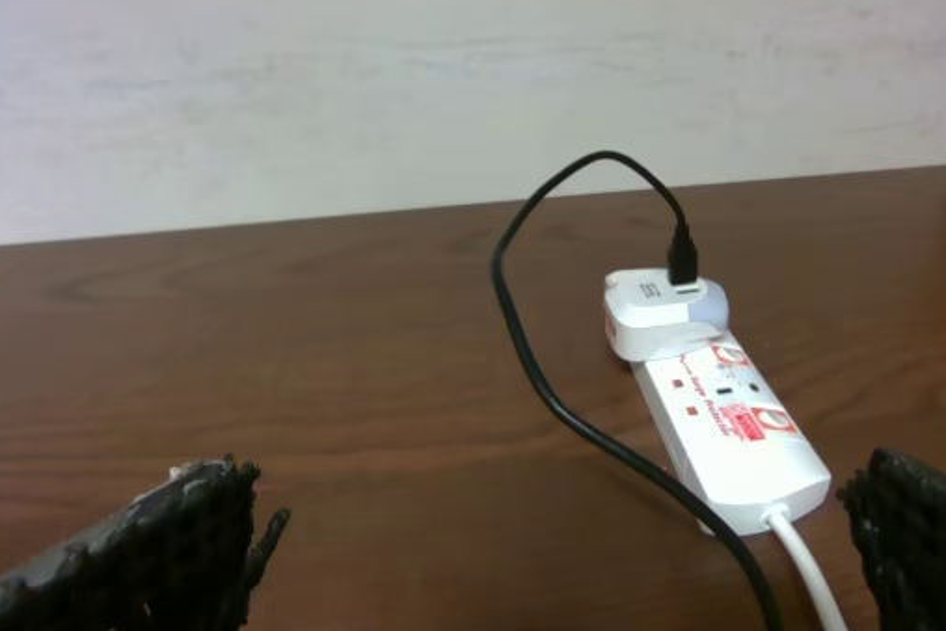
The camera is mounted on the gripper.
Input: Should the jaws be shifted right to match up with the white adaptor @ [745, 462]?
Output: yes
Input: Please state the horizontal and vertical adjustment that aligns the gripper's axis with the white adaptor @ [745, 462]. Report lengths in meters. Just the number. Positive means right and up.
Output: [0.09, -0.12]
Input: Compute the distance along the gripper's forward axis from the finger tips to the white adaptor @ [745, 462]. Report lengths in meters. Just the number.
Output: 0.15
